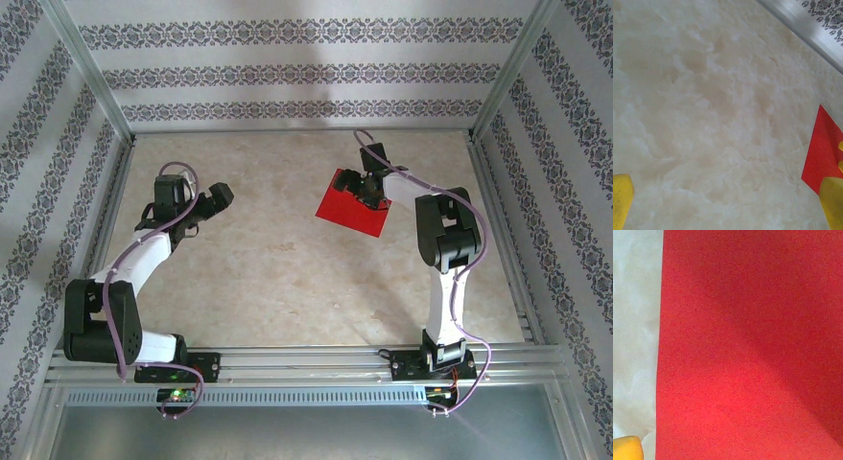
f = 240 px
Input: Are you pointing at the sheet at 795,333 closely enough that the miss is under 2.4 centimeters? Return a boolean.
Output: False
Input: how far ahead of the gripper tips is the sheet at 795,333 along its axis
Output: 2.6 centimeters.
